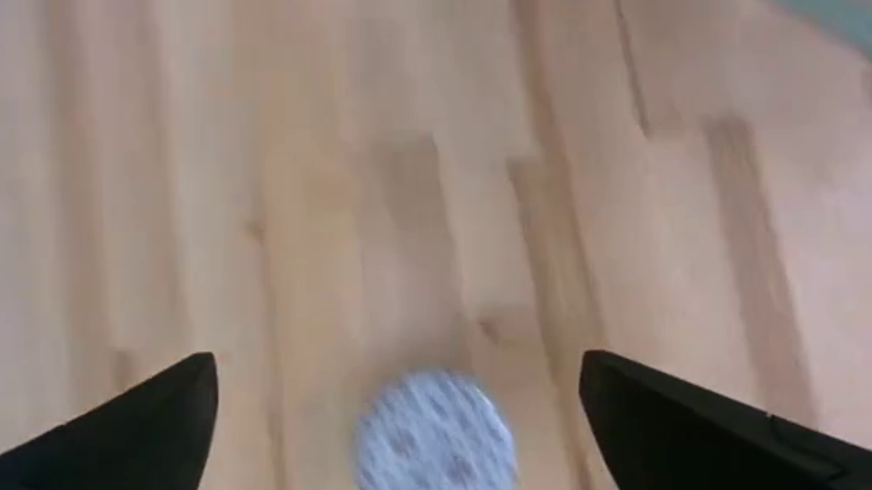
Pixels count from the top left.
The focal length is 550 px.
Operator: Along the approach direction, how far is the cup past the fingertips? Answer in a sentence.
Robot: The cup is 3.1 inches ahead.
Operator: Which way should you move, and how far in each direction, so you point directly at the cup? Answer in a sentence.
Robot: Adjust 0.6 inches right and 3.0 inches down.
